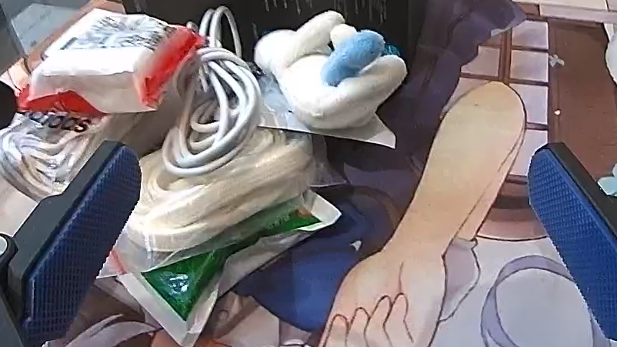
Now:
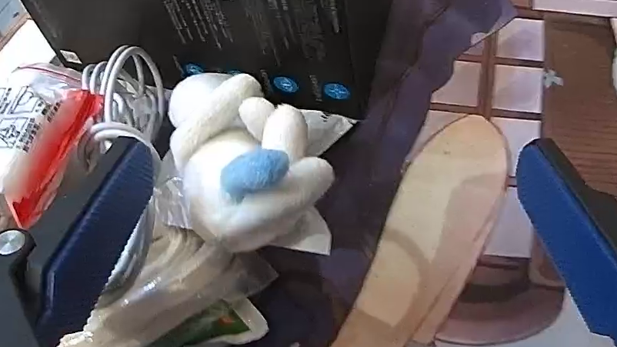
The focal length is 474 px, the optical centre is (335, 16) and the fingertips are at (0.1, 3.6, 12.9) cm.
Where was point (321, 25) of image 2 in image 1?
out of view
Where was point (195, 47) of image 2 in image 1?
[276, 14]
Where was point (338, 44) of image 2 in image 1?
[398, 7]
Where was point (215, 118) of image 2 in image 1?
[311, 39]
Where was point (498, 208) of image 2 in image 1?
[519, 143]
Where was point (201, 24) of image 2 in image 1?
out of view
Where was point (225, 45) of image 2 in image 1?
[304, 10]
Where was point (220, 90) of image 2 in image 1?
[313, 22]
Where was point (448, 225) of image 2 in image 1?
[480, 154]
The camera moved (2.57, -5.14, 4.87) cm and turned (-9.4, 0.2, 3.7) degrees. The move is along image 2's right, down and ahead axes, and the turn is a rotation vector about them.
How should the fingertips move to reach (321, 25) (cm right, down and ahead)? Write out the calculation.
In image 1: out of view, so can't triangulate
Depth by eye ≈ 16.3 cm
Right of the camera = (x - centre x) × depth / focal length = (321 - 335) × 16.3 / 474 = -0.5 cm
Down from the camera = (y - centre y) × depth / focal length = (25 - 16) × 16.3 / 474 = 0.3 cm
Offset = (right, down, depth) - fingertips = (-0.5, 0.3, 16.3) - (0.1, 3.6, 12.9) = (-0.6, -3.3, 3.4) cm
Would closing now pinch that exact spot? no
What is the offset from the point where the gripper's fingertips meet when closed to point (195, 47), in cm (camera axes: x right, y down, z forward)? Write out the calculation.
In image 1: (276, 14)
Lens distortion: small
Corrected for the turn = (276, 14) rotated by (9.4, -0.2, -3.7) degrees = (271, -61)
Parallax in y = -61 - 47 = -108 px
Pixels from centre = -61 - 16 = -77 px
Depth = (focal length × move down - pixels from centre × move ahead) / parallax = (474 × (-5.14) - (-77) × 4.87) / (-108) = (-2436.36 - (-374.99)) / (-108) = -2061.37 / (-108) = 19.1 cm
Right of the camera ≈ -5.9 cm
Down from the camera ≈ 1.3 cm
Offset = (right, down, depth) - fingertips = (-5.9, 1.3, 19.1) - (0.1, 3.6, 12.9) = (-6.0, -2.3, 6.2) cm
Would closing now pinch that exact spot? no
